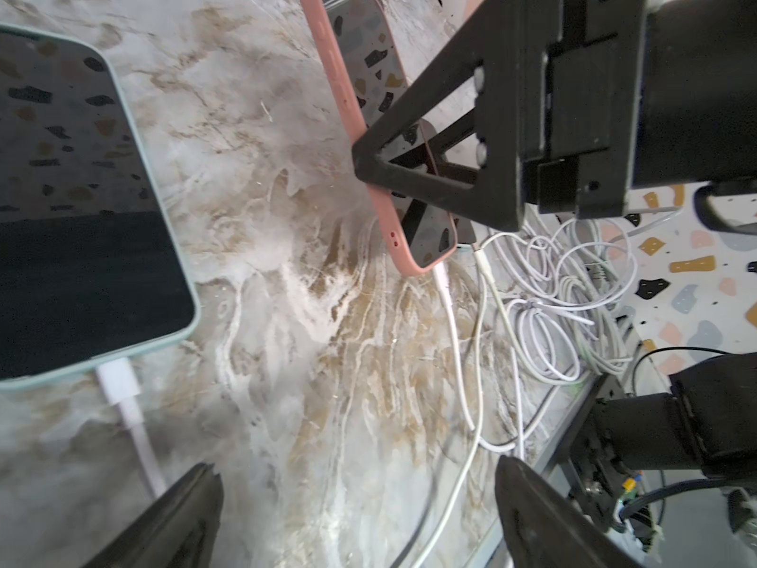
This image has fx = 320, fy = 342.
The gripper-frame move from the fingertips to the pink phone seen at x=349, y=26 is 0 inches left, 5 inches up and 5 inches forward.
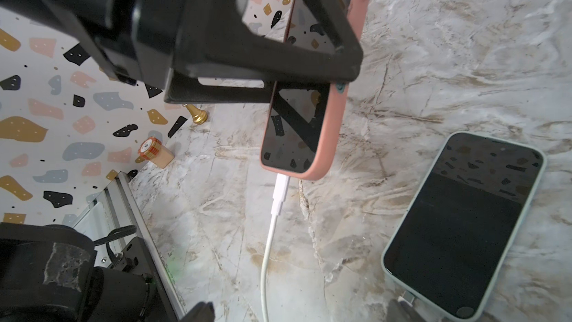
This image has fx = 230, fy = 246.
The gripper-frame move from the fingertips to the pink-cased phone seen at x=336, y=103 is 1 inch right, 3 inches up and 2 inches forward.
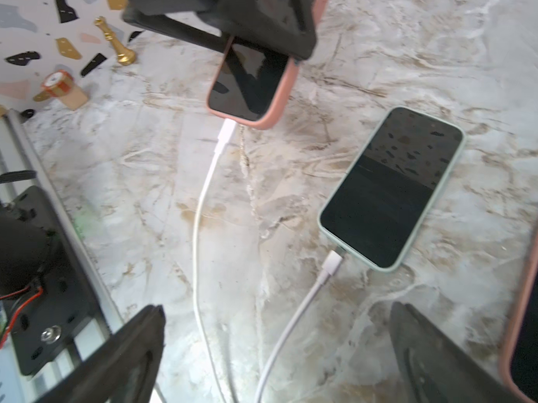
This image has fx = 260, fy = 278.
The gripper-frame move from the fingertips to the pink-cased phone seen at x=274, y=114 is 0 inches left, 2 inches up and 3 inches forward.
